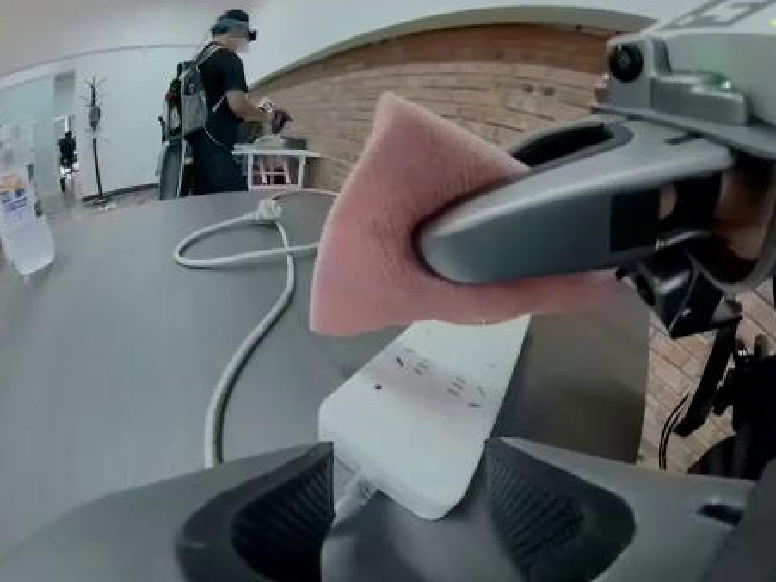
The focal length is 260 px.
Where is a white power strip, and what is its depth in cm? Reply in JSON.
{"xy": [412, 422], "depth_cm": 13.0}
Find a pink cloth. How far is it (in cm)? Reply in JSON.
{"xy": [418, 162], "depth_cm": 8.7}
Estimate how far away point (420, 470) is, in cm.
11.0
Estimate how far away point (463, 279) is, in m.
0.102
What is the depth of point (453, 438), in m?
0.128
